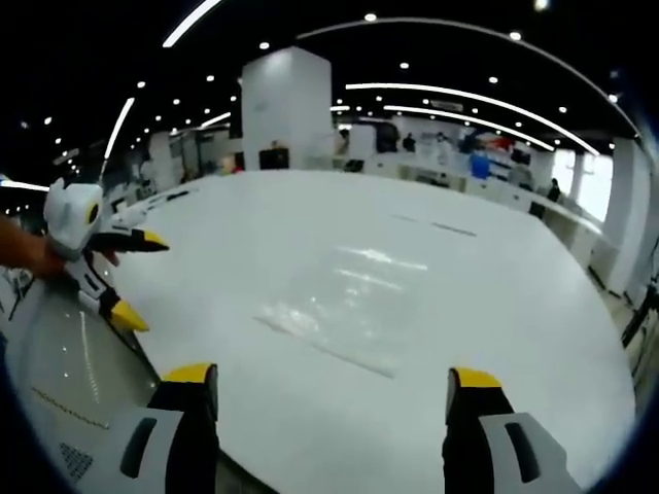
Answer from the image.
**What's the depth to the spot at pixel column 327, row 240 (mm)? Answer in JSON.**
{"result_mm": 424}

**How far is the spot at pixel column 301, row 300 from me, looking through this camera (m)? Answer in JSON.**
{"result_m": 0.273}

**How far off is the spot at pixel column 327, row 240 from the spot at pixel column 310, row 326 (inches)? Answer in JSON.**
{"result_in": 8.7}

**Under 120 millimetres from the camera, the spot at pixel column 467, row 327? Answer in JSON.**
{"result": false}

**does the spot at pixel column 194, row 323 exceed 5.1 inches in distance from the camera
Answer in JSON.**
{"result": true}

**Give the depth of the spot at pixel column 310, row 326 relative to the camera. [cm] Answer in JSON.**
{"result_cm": 23.4}

